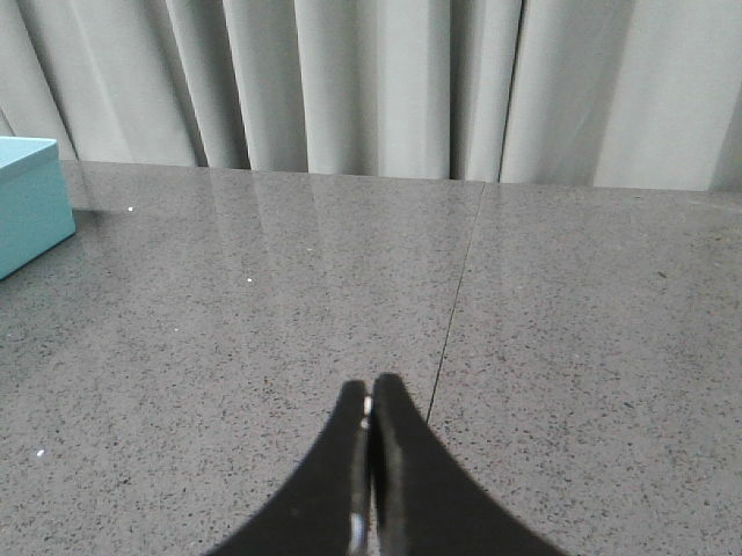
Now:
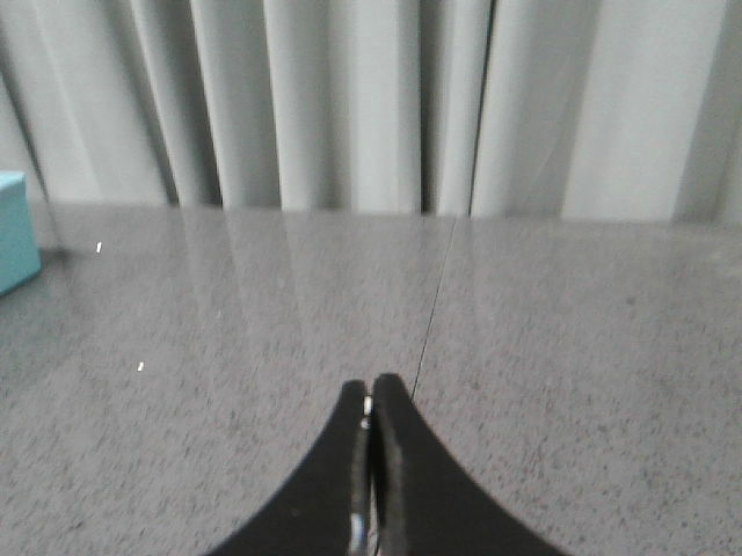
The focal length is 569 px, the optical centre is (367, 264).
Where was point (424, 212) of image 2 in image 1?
[453, 177]
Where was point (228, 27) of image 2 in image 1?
out of view
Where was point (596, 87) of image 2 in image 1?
[637, 49]
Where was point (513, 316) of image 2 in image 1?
[541, 288]
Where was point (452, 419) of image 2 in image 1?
[479, 391]
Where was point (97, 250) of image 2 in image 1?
[130, 212]
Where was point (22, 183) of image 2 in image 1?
[55, 148]
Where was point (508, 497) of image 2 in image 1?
[533, 470]
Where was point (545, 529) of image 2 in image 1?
[569, 502]
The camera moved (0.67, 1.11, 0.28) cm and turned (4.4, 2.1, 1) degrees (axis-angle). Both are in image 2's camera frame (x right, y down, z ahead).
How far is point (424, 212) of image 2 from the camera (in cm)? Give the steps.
Match in image 1: (453, 177)
Lens distortion: small
Without the rotation = (453, 177) rotated by (-4.4, -2.1, -1) degrees = (430, 220)
Shift in y = 220 - 212 = 8 px, too small to triangulate
Estimated depth ~ 71.8 cm
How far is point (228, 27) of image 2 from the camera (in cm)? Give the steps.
Match in image 1: out of view, so can't triangulate
Estimated depth ~ 68.6 cm
